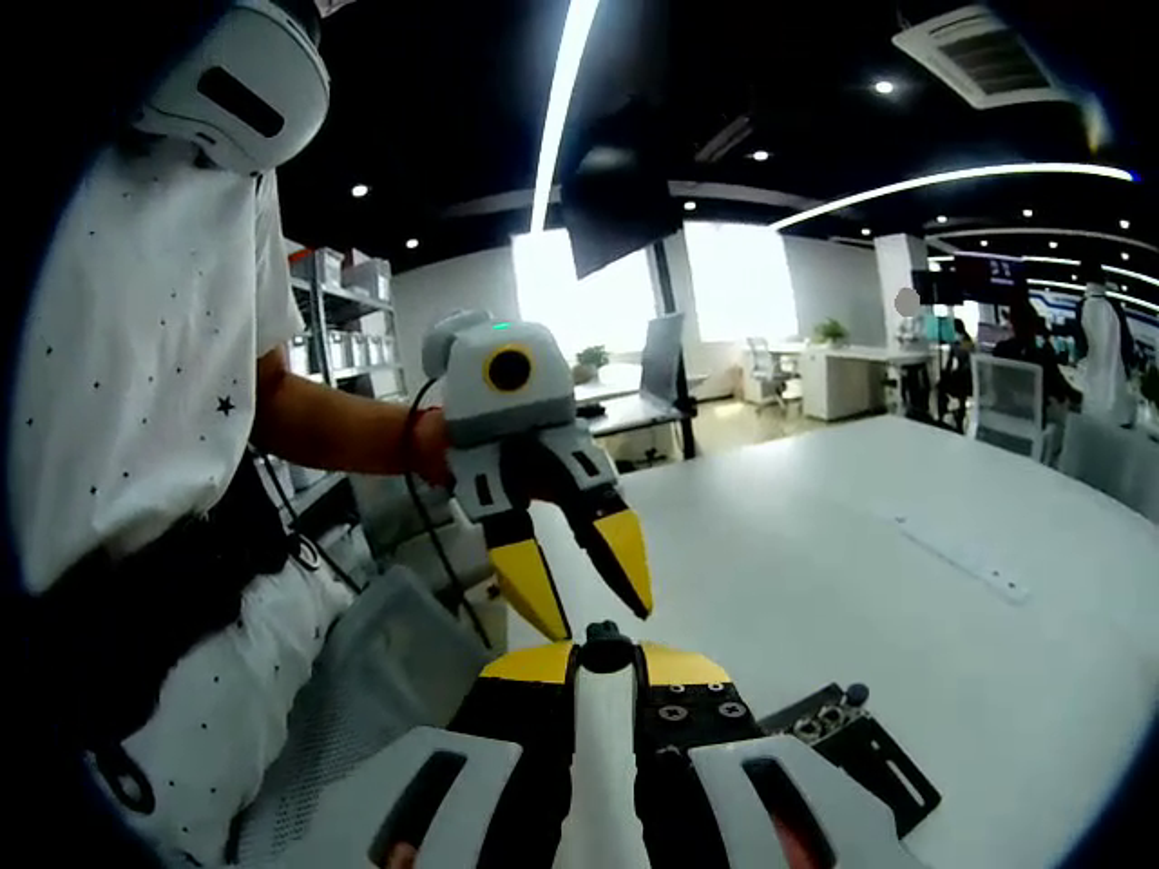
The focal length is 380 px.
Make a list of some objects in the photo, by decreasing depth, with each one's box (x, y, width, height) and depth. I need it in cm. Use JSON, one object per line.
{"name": "gray mesh chair", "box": [746, 337, 49, 72], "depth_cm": 416.1}
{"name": "green potted plant", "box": [815, 317, 34, 29], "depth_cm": 371.8}
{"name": "white desk", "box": [799, 346, 130, 74], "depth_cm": 341.9}
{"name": "green potted plant", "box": [572, 346, 36, 38], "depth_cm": 337.9}
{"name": "white desk", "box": [574, 364, 69, 42], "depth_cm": 310.4}
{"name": "metal storage shelf", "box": [292, 252, 114, 143], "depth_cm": 198.9}
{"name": "computer monitor", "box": [641, 313, 44, 91], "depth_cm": 102.9}
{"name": "gray mesh chair", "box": [234, 567, 257, 302], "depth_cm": 27.2}

